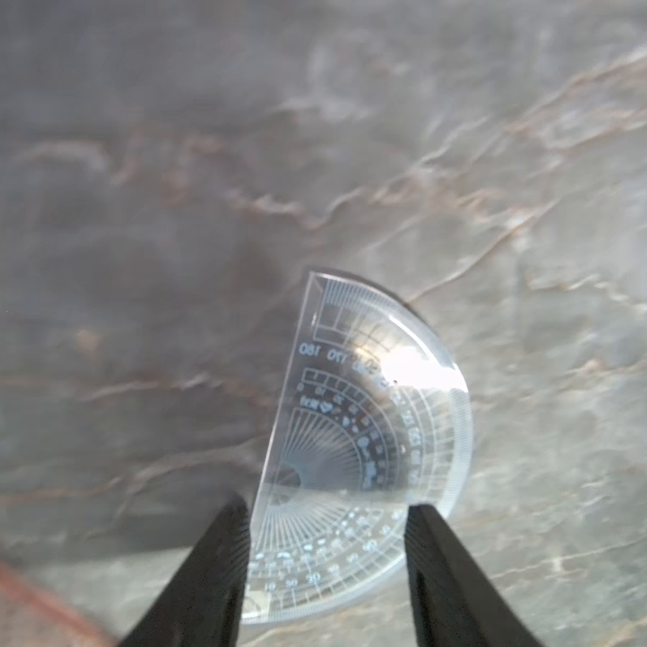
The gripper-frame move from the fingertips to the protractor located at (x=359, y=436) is 1.0 cm right, 1.9 cm up and 1.0 cm forward.
